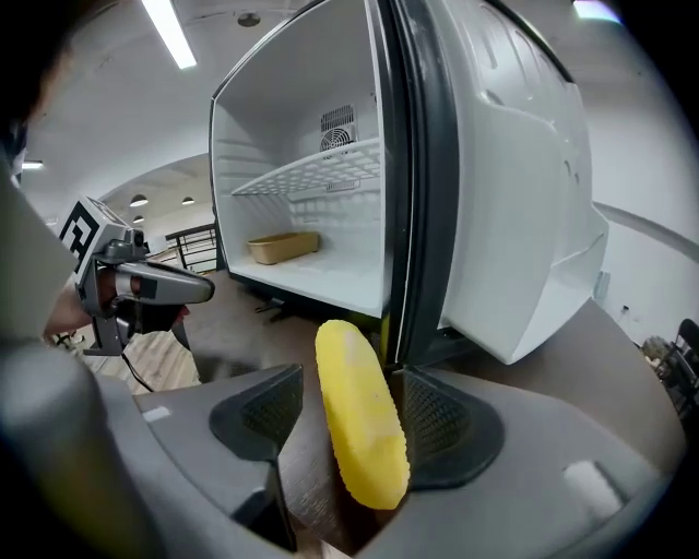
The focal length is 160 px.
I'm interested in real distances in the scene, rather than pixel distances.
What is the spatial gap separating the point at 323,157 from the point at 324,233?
24.9cm

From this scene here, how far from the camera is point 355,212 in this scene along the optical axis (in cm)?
36.0

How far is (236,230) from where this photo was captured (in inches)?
13.33

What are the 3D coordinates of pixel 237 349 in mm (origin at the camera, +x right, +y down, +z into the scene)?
(-149, 91, 186)

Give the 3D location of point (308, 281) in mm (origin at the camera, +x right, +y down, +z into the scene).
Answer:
(-64, -1, 252)

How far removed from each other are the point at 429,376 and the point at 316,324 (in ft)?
0.594

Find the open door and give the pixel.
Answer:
[513,217]

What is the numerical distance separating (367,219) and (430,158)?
297mm

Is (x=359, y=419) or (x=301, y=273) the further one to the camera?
(x=301, y=273)

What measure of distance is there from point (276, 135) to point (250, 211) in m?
0.231

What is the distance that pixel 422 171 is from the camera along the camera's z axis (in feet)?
0.228

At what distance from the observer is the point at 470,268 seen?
0.252 ft

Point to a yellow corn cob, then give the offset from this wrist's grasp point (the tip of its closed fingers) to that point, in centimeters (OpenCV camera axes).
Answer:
(359, 411), offset (1.3, 2.2, -2.5)

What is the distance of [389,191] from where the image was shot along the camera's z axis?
88 millimetres

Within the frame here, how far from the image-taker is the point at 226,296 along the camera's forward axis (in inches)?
12.94

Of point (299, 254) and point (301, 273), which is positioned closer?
point (301, 273)

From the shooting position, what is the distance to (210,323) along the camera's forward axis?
235mm

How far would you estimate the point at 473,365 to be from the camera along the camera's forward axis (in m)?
0.145

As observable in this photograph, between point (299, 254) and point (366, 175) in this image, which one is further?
point (299, 254)
